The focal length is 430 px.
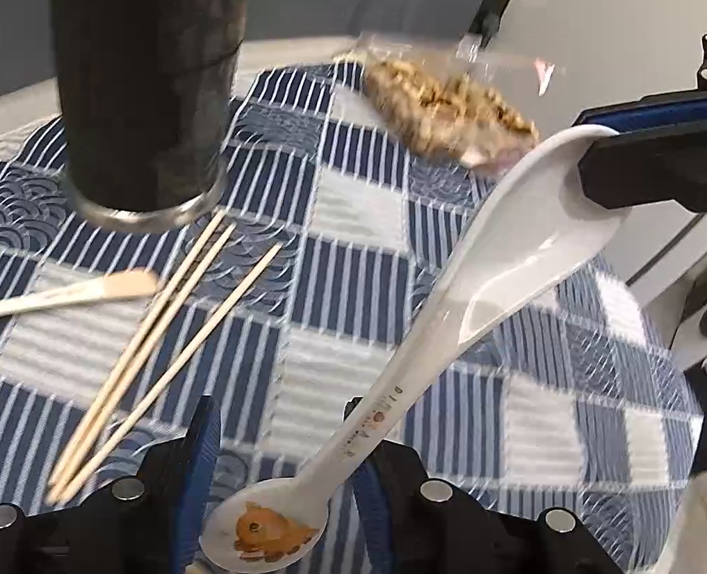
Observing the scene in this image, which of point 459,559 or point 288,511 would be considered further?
point 288,511

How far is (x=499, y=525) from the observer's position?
0.07 m

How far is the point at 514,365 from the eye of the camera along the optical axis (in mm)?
285

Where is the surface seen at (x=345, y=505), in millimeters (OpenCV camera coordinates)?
(-1, 108, 194)

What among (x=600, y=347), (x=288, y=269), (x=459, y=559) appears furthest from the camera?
(x=600, y=347)

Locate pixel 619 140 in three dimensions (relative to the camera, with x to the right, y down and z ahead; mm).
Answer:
(59, -31, 76)

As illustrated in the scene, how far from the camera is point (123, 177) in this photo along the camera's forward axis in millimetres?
206

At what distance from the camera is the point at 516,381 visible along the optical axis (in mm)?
278

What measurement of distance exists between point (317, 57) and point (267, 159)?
0.695ft

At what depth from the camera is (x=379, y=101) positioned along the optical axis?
1.288ft

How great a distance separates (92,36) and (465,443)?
288 mm

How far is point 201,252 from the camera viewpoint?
9.59 inches

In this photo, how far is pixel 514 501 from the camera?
227 millimetres

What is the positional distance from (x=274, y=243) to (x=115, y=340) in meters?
0.12

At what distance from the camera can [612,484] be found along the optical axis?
0.860 feet

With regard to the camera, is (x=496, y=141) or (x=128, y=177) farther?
(x=496, y=141)

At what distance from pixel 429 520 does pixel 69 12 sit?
0.22m

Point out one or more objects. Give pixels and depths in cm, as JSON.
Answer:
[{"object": "cylindrical black holder", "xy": [149, 87], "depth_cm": 16.6}]
